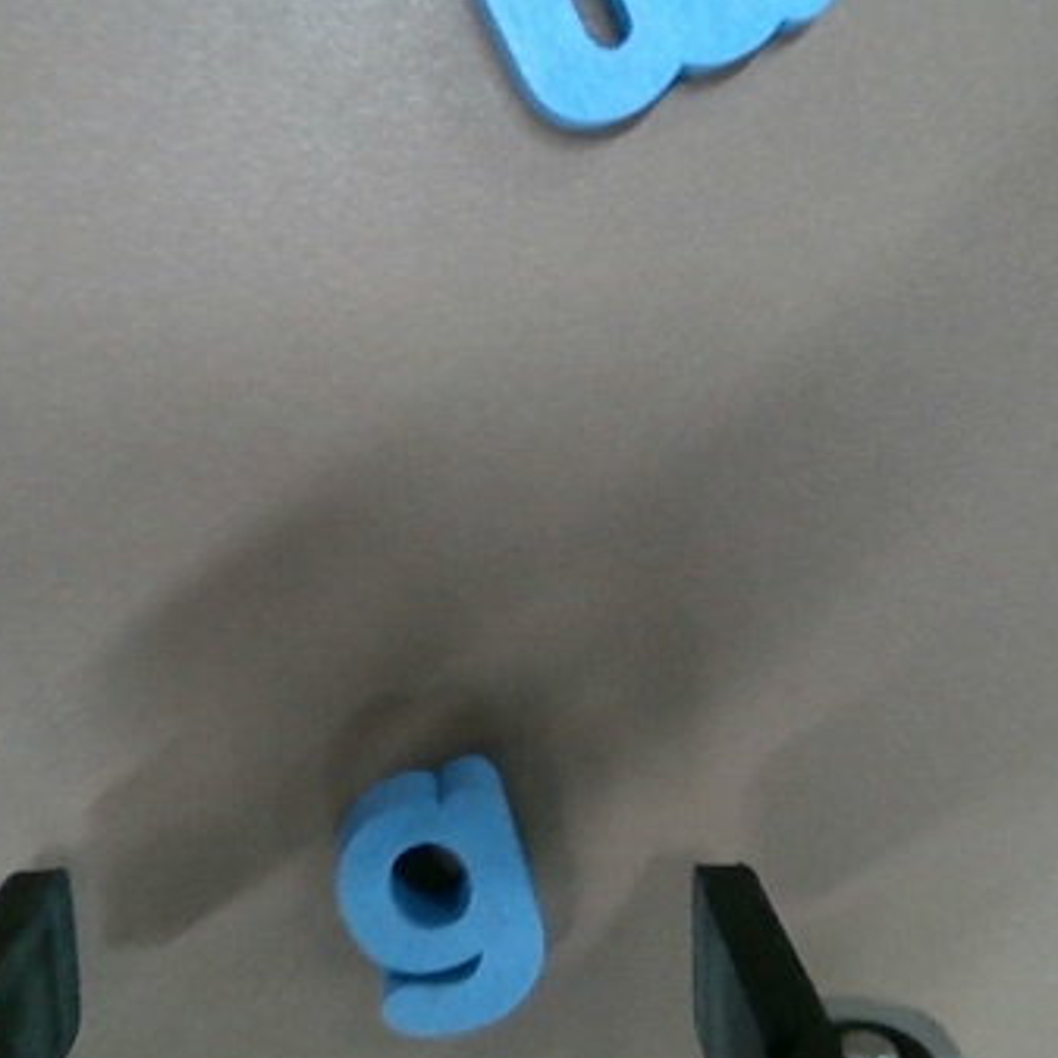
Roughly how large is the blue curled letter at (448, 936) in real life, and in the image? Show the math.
Physical size ≈ 3.4 cm
Endpoints: (400, 775), (476, 1028)
Apparent size = √((476 - 400)² + (1028 - 775)²) = 264 px
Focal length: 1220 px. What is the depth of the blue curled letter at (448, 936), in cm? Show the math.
Distance = focal length · physical size / apparent size = 1220 · 3.4 / 264 = 15.7 cm
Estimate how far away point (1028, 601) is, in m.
0.157
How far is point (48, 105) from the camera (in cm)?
13.8
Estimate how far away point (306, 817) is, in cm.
15.6
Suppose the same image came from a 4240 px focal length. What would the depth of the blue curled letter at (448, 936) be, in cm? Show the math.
Distance = focal length · physical size / apparent size = 4240 · 3.4 / 264 = 54.6 cm
